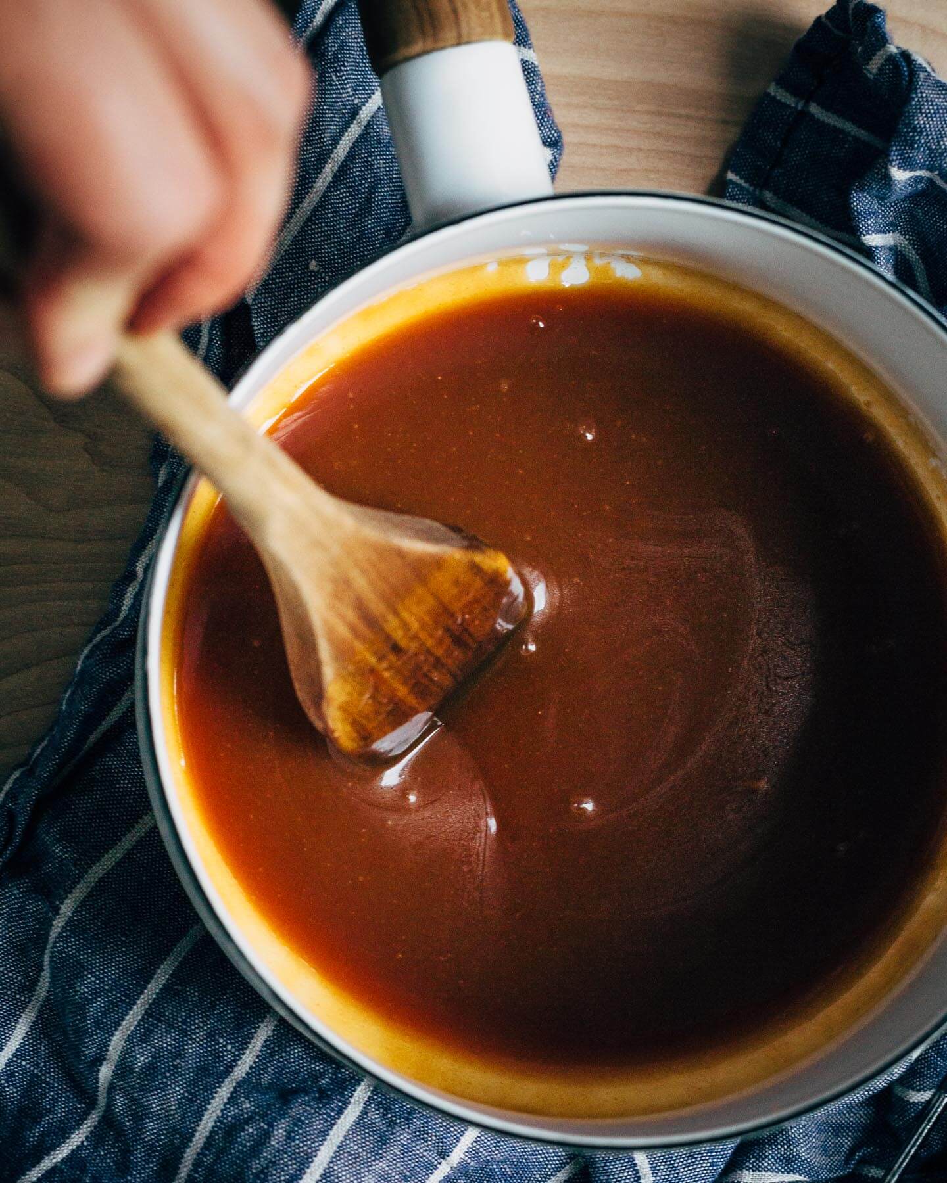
What is the Euclidean distance between the wooden spoon near (337,568) and the wooden spoon handle near (210,430) (inches)?

2.4

